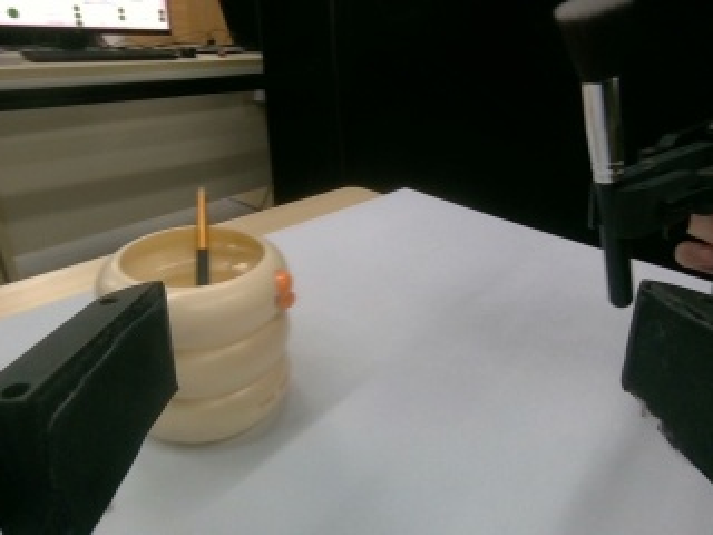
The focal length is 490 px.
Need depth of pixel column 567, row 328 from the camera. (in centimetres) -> 39.5 centimetres
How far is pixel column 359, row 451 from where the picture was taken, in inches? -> 10.8 inches
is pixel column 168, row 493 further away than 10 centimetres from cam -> yes
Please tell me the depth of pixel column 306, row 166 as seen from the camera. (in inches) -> 61.6 inches
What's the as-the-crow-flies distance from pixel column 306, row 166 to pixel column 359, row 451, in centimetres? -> 137.1 centimetres
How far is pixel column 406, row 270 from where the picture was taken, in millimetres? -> 474 millimetres
